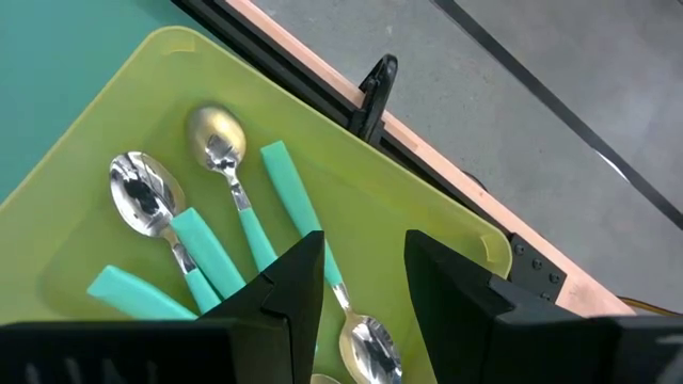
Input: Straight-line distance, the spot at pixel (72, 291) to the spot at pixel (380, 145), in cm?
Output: Approximately 22.5 centimetres.
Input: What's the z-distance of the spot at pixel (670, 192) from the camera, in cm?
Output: Estimated at 156.2 centimetres.
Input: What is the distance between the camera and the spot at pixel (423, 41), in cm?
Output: Roughly 132.4 centimetres from the viewpoint.
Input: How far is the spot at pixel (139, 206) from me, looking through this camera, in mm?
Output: Around 207 millimetres.
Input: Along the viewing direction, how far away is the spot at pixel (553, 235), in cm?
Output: The spot at pixel (553, 235) sits about 134.2 centimetres away.
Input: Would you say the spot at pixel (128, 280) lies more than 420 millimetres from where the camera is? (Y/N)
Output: N.
